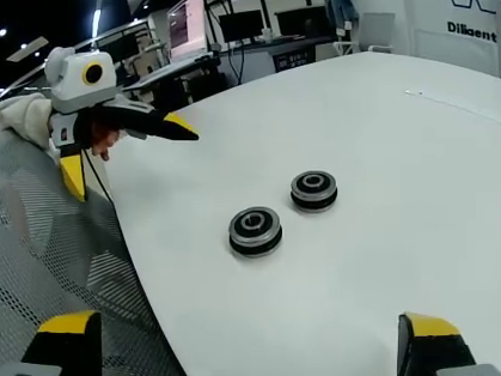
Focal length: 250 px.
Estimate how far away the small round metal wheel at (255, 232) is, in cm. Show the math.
Actual size ≈ 4.0 cm
Endpoints: (230, 232), (281, 232)
Apparent size = 281 - 230 = 51 px
Distance = focal length · actual size / apparent size = 250 · 4.0 / 51 = 19.6 cm
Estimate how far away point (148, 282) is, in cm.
20.0
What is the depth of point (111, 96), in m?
0.263
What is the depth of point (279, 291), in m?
0.167
